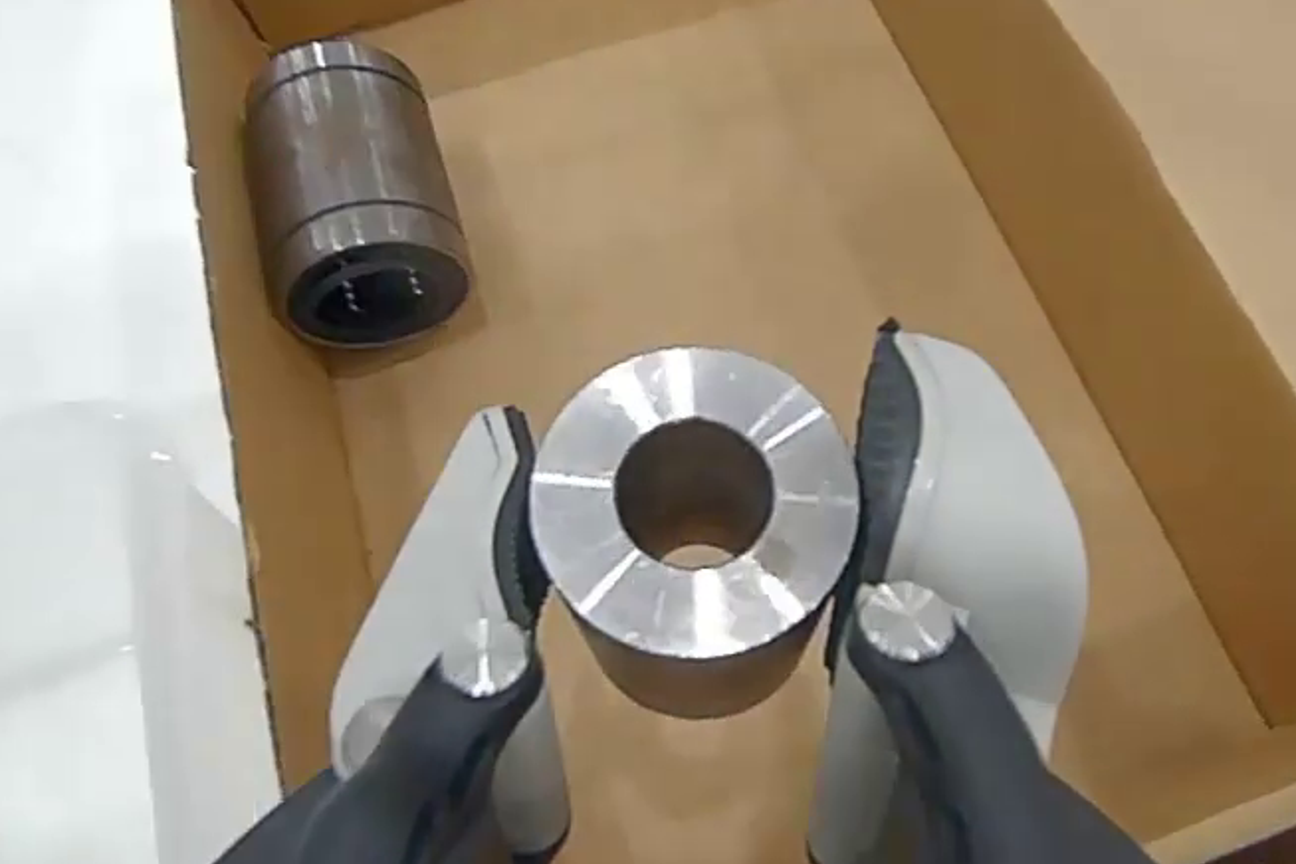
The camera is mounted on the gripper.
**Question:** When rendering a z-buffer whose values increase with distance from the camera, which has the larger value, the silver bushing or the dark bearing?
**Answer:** the dark bearing

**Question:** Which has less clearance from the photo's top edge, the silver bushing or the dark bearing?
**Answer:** the dark bearing

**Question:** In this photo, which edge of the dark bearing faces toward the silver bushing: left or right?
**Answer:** right

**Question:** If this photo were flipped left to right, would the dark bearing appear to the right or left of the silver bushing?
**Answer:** right

